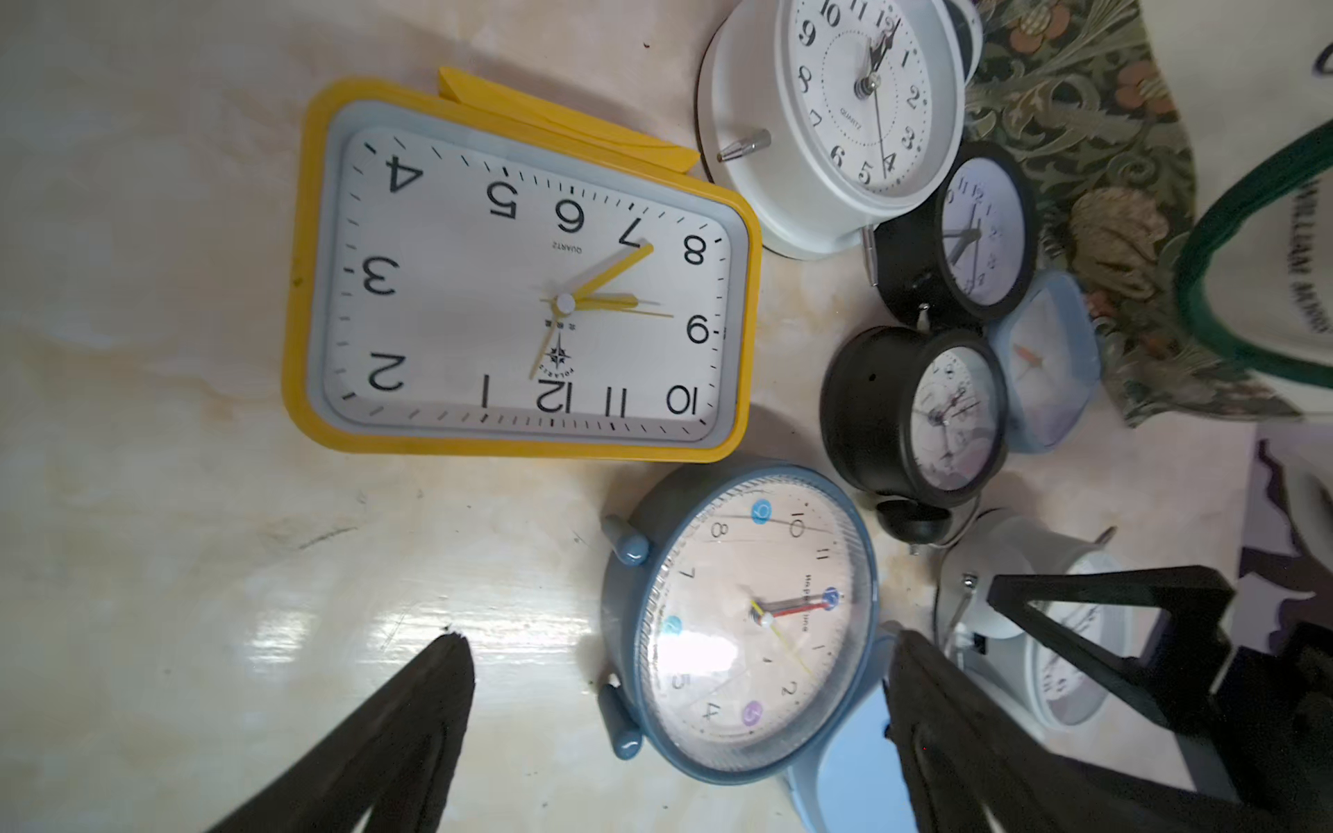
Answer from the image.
In Hebrew reading order, which of the yellow rectangular clock at <520, 289> or the round blue-grey clock at <743, 628> would be read last? Answer: the yellow rectangular clock
If the wrist rolled 180 degrees so the camera is upside down, would the yellow rectangular clock at <520, 289> show up to the left or right of the round blue-grey clock at <743, 628>? Answer: right
